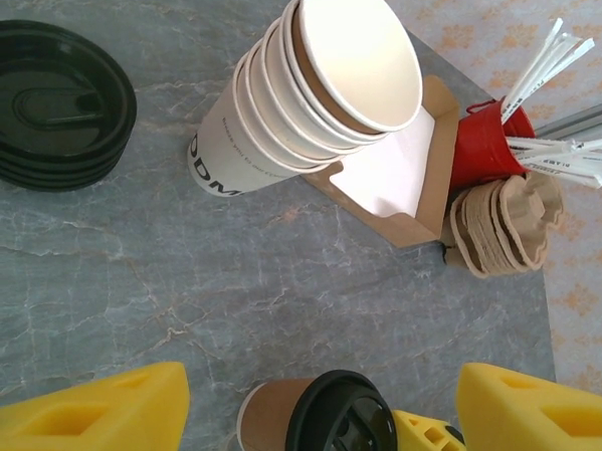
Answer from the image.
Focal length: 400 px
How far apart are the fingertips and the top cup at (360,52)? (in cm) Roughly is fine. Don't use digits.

Seventeen centimetres

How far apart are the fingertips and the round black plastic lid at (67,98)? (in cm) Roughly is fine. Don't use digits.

Twenty-four centimetres

